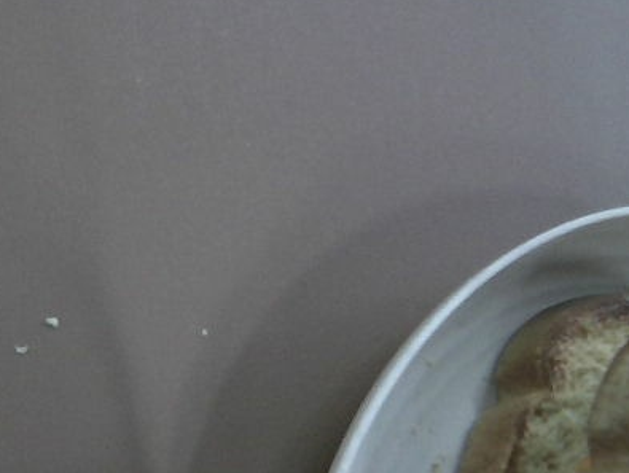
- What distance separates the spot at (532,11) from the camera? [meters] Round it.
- 0.21 m.
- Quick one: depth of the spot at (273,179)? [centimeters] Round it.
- 18 cm.
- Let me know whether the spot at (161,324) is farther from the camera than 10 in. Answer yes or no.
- No.
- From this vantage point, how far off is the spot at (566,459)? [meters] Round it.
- 0.16 m.
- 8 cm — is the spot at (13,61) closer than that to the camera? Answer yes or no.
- No.
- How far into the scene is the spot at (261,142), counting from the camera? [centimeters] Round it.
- 18 cm.
